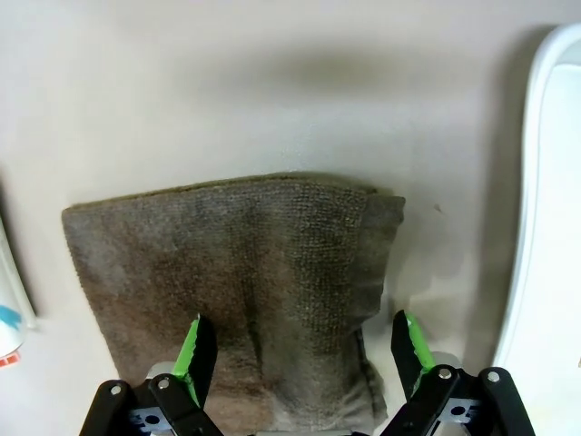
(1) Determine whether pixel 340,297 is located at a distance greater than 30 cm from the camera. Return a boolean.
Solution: false
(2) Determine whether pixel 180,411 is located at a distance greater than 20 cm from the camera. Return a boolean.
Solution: false
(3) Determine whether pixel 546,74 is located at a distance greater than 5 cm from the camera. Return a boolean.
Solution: true
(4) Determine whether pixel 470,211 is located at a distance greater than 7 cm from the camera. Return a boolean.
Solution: true
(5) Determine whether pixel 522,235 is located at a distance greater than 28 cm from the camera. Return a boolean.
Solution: false
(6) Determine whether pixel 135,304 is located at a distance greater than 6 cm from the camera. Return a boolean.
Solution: true
